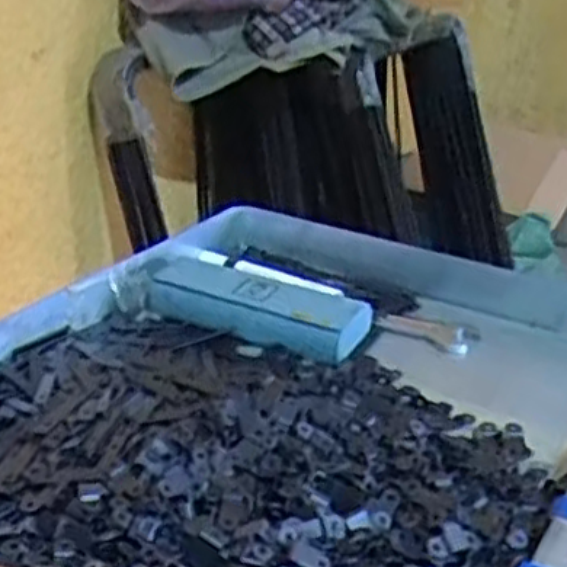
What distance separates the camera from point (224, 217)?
0.788 m

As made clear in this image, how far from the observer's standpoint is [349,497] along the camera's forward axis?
18.70 inches

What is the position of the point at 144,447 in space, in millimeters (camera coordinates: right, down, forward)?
(-79, 93, 517)

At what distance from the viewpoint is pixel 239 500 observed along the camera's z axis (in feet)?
1.527

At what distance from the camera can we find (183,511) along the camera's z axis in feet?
1.484

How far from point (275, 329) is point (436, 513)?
0.210 m

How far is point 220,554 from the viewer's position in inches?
16.84

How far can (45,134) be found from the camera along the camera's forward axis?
1.532m

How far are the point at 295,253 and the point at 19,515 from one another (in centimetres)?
37.0

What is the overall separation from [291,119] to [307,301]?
1026mm

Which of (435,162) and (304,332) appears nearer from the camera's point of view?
(304,332)

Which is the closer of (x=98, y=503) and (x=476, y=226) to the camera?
(x=98, y=503)

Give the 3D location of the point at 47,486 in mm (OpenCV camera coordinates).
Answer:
(-126, 108, 482)

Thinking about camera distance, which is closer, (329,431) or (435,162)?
(329,431)

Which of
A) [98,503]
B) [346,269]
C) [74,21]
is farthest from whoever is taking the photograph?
[74,21]

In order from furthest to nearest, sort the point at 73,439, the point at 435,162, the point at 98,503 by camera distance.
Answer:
1. the point at 435,162
2. the point at 73,439
3. the point at 98,503

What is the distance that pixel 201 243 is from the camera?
78.8 cm

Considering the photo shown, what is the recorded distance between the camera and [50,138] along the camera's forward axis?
5.039 feet

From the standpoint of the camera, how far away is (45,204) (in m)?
1.564

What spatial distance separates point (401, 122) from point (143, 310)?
1257 mm

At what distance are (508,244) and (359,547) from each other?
1479 mm

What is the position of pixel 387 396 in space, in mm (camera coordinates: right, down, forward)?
(65, 71, 585)

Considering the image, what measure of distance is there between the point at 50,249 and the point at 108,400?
108.3cm
